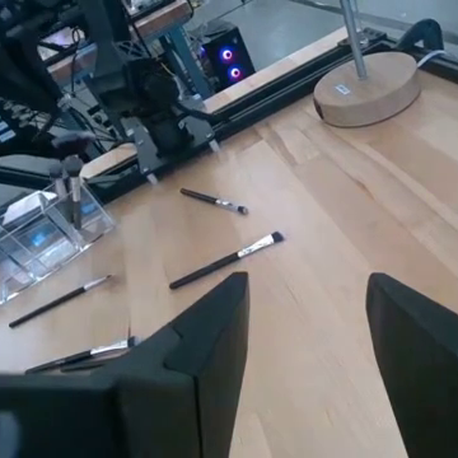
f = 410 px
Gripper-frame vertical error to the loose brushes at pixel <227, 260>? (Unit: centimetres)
down: 13.2 centimeters
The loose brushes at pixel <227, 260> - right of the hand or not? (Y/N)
N
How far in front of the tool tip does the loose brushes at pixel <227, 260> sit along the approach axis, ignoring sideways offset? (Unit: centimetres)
30.6 centimeters
